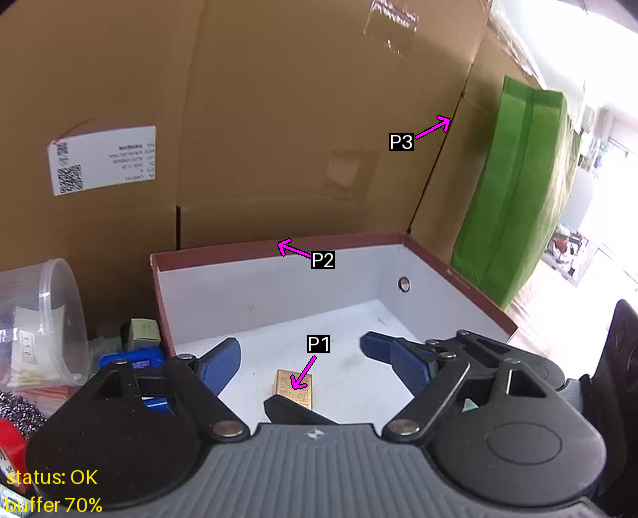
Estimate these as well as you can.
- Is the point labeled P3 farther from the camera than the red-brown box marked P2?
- Yes.
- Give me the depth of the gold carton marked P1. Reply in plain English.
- It's 22.7 cm away.
